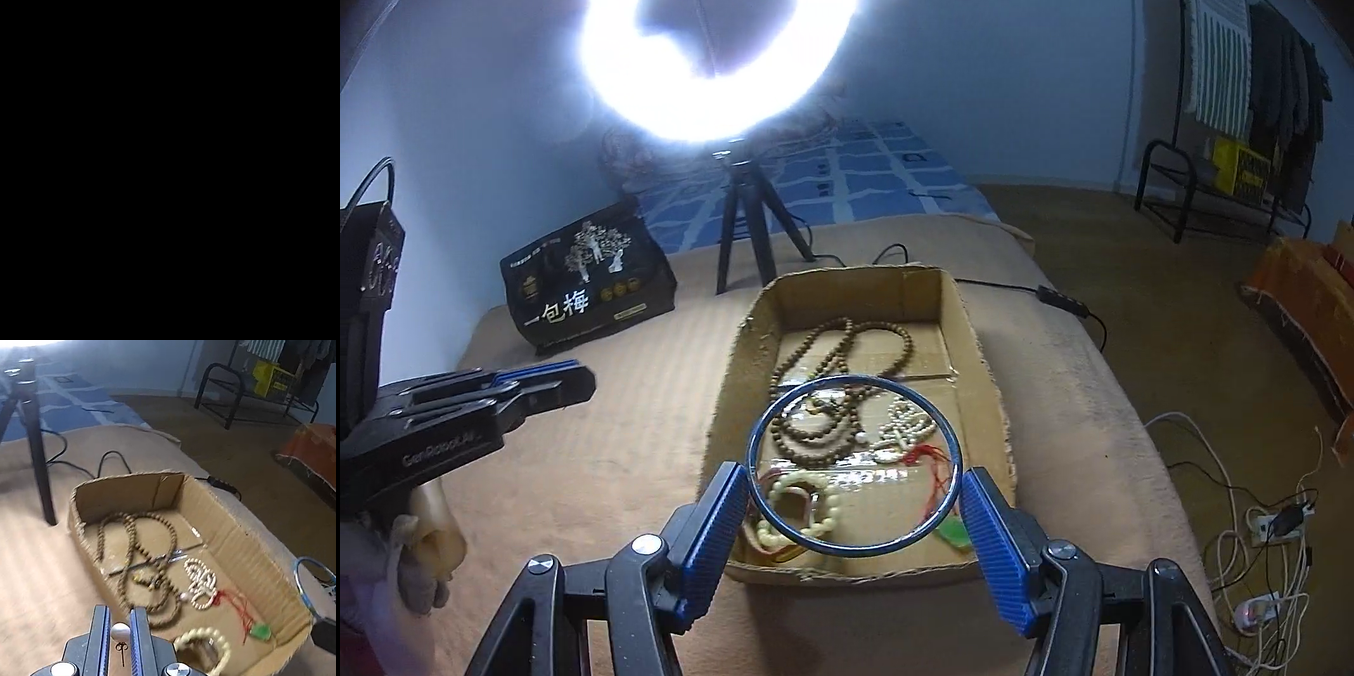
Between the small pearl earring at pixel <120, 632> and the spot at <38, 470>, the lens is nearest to the small pearl earring at pixel <120, 632>.
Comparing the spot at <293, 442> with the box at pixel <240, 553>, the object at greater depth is the spot at <293, 442>.
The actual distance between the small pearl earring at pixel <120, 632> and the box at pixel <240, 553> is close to 239 millimeters.
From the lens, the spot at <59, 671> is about 69 millimeters away.
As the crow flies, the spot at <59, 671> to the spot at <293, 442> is 1738 millimeters.
